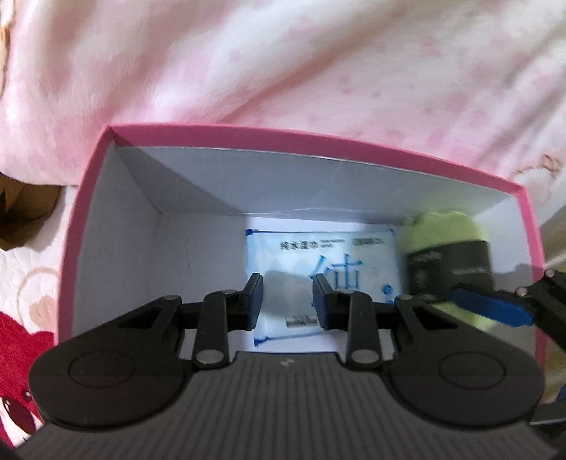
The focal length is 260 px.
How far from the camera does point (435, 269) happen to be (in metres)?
0.156

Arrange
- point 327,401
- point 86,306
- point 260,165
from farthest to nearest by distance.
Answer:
point 260,165, point 86,306, point 327,401

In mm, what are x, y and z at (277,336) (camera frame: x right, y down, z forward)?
(-6, 78, 164)

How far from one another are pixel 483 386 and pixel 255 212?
0.175 meters

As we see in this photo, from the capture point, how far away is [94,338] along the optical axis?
5.6 centimetres

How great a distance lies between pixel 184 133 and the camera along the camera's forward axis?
107 mm

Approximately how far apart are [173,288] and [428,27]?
232 mm

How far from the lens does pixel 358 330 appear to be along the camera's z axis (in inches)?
2.88

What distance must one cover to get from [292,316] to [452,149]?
0.532ft

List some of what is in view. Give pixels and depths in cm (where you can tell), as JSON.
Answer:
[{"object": "blue-and-white wet wipes pack", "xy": [329, 258], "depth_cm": 18.9}, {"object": "pink-rimmed box", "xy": [304, 140], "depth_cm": 11.6}, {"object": "black label", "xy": [449, 247], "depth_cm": 15.5}, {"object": "bear-print sheet", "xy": [20, 318]}]

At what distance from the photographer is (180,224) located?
0.192 metres

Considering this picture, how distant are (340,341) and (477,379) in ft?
0.436

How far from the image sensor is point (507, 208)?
15.9 cm

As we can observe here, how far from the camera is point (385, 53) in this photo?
0.369 feet

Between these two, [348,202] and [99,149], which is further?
[348,202]

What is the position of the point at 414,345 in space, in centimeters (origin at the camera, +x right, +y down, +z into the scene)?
(3.5, 3.5, 6.0)

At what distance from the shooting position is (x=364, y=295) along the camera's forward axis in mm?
98

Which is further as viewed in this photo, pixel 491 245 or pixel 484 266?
pixel 491 245
